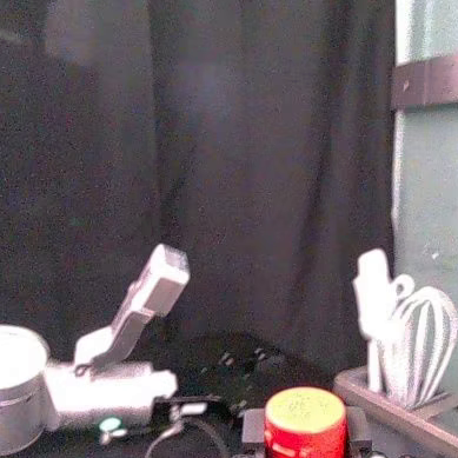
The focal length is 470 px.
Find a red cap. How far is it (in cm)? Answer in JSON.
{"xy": [305, 418], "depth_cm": 13.9}
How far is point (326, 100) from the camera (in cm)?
90.3
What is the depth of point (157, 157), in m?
0.797
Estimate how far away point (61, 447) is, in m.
0.532
